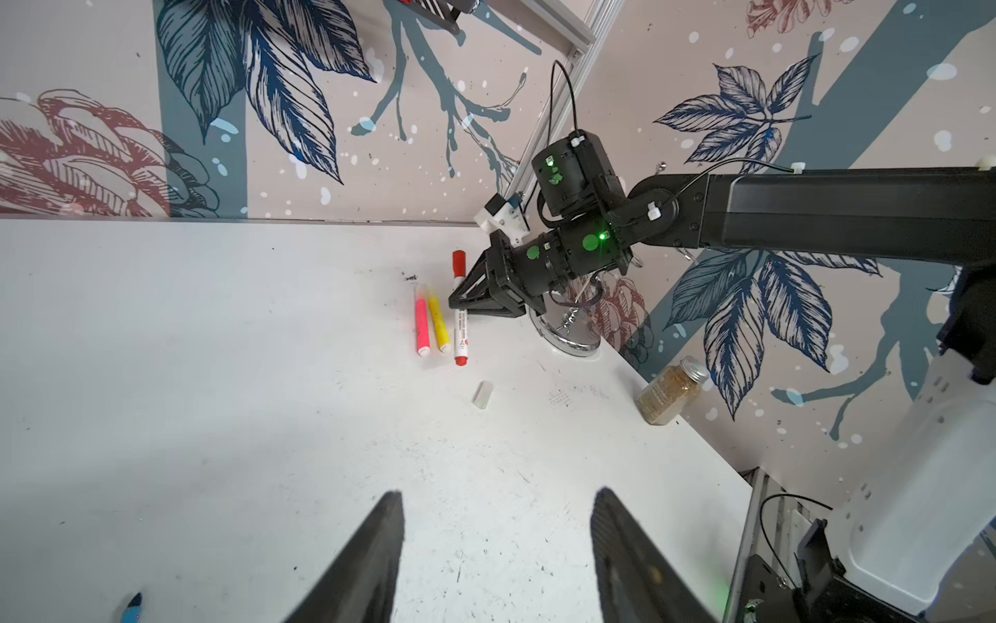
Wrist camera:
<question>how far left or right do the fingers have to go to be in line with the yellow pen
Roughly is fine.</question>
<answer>Probably 8 centimeters to the left.</answer>
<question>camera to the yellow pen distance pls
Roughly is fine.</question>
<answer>Estimated at 51 centimeters.</answer>
